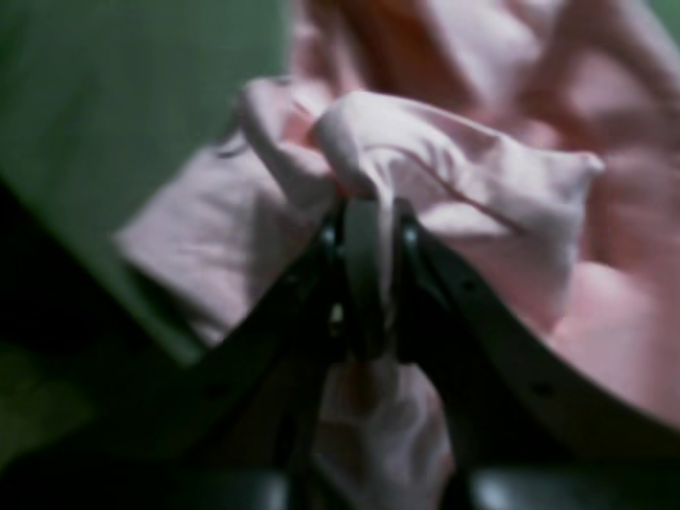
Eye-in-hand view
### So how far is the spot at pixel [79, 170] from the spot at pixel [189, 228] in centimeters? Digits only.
10.2

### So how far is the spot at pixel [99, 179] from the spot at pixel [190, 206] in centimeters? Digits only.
8.6

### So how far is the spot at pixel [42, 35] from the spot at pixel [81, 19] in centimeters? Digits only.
2.7

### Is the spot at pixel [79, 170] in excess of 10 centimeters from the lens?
yes

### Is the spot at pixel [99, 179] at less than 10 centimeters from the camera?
no

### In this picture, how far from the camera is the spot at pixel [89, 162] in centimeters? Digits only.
24.4

